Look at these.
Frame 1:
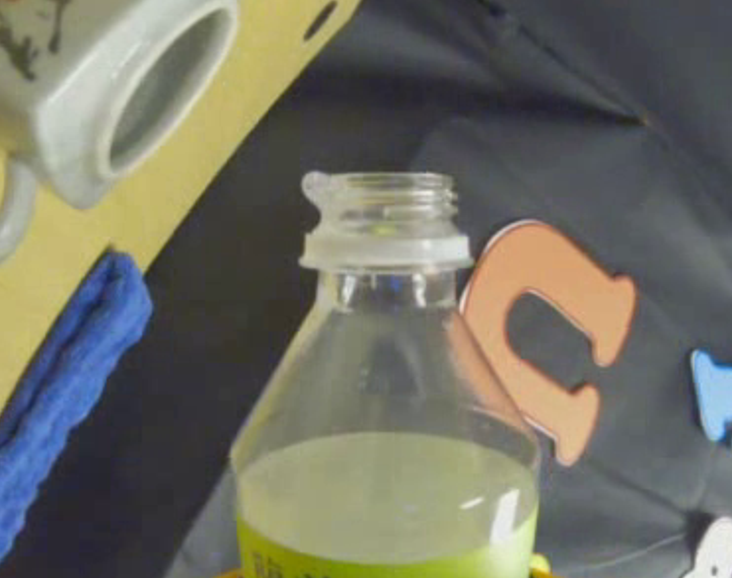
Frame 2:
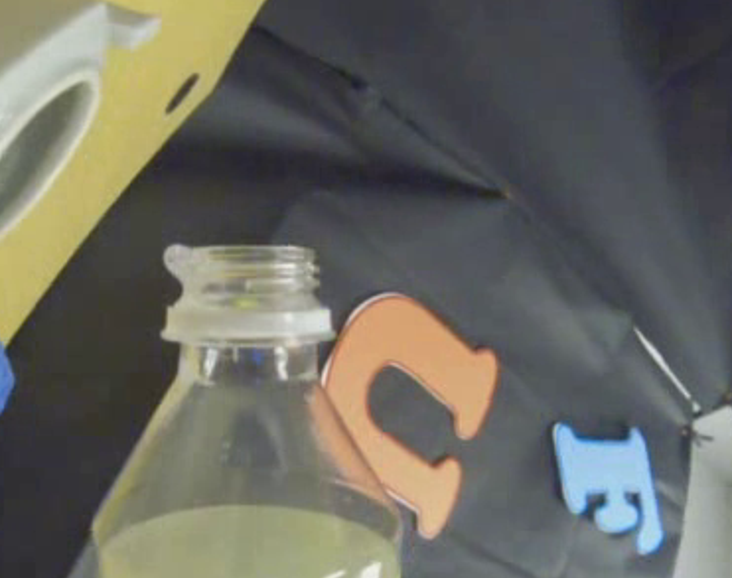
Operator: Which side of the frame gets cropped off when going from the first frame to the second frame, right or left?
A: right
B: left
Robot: B
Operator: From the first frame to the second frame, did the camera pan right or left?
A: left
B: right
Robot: B
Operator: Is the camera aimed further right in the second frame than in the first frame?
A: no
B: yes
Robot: B
